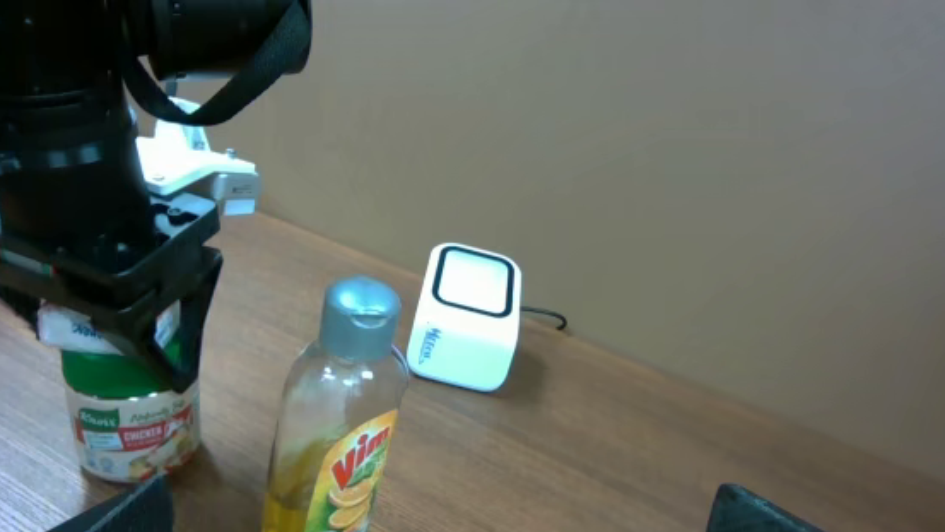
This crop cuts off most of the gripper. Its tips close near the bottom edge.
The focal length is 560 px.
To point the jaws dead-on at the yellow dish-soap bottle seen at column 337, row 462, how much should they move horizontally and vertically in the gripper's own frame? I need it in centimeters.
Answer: left by 4.4, down by 8.6
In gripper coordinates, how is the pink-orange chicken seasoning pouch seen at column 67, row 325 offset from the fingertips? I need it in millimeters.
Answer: left by 175, down by 44, forward by 157
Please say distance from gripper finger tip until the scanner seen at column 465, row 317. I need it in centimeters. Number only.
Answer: 37.3
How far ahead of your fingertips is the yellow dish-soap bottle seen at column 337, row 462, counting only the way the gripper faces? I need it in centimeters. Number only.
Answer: 11.4
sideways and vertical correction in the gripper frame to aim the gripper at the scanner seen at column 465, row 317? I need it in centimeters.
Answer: right by 1.9, down by 13.1
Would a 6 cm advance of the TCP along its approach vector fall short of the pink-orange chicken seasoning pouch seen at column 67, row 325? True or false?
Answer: true
